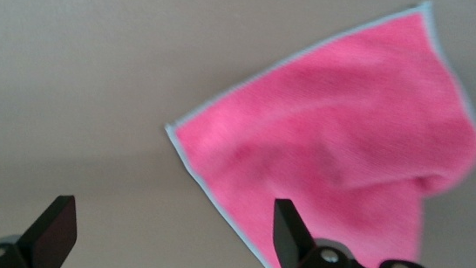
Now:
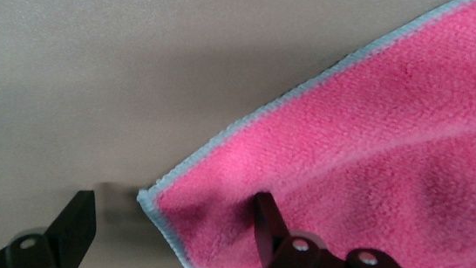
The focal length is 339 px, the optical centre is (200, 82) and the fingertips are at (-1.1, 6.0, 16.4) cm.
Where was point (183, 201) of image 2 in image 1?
[190, 133]
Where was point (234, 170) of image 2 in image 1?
[219, 118]
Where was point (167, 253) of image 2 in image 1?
[179, 162]
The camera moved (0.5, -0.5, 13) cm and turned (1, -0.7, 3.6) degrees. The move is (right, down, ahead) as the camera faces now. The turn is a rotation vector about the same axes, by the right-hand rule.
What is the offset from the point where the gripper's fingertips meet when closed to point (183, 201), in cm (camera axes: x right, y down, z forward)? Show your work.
In image 1: (190, 133)
Lens distortion: small
Corrected for the turn = (190, 133) rotated by (-1, 0.7, -3.6) degrees = (198, 139)
Shift in y = 139 − 201 = -62 px
Pixels from centre = 139 − 82 = 57 px
Depth = (focal length × move down − pixels from centre × move ahead) / shift = (339 × (-0.5) − 57 × 13) / (-62) = (-169.5 − 741) / (-62) = -910.5 / (-62) = 14.7 cm
Right of the camera = (x − centre x) × depth / focal length = (183 − 200) × 14.7 / 339 = -0.7 cm
Down from the camera = (y − centre y) × depth / focal length = (201 − 82) × 14.7 / 339 = 5.2 cm
From the fingertips = (right, down, depth) − fingertips = (-0.7, 5.2, 14.7) − (-1.1, 6.0, 16.4) = (0.4, -0.8, -1.7) cm
If I closed now, would that point be between the fingertips? yes
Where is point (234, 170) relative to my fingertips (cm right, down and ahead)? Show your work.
In image 1: (219, 118)
Lens distortion: small
Corrected for the turn = (219, 118) rotated by (-1, 0.7, -3.6) degrees = (226, 123)
Shift in y = 123 − 170 = -47 px
Pixels from centre = 123 − 82 = 41 px
Depth = (focal length × move down − pixels from centre × move ahead) / shift = (339 × (-0.5) − 41 × 13) / (-47) = (-169.5 − 533) / (-47) = -702.5 / (-47) = 14.9 cm
Right of the camera = (x − centre x) × depth / focal length = (234 − 200) × 14.9 / 339 = 1.5 cm
Down from the camera = (y − centre y) × depth / focal length = (170 − 82) × 14.9 / 339 = 3.9 cm
From the fingertips = (right, down, depth) − fingertips = (1.5, 3.9, 14.9) − (-1.1, 6.0, 16.4) = (2.6, -2.1, -1.5) cm
If I closed now, would that point be between the fingertips? no
